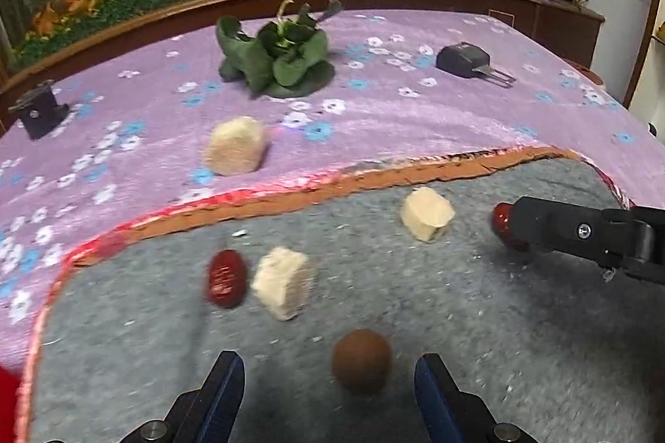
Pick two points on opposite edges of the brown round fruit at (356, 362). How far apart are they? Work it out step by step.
Actual span ≈ 2.3 cm
Edge pixels: (330, 360), (391, 365)
Span in pixels = sqrt((391 - 330)^2 + (365 - 360)^2) = 61 px
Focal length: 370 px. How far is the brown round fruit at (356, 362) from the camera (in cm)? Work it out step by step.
Depth = focal length * actual span / span in pixels = 370 * 2.3 / 61 = 14.0 cm
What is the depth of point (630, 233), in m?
0.085
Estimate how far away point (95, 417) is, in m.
0.138
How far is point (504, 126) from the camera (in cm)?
26.3
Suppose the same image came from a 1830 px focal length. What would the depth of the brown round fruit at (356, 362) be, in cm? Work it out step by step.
Depth = focal length * actual span / span in pixels = 1830 * 2.3 / 61 = 69.0 cm
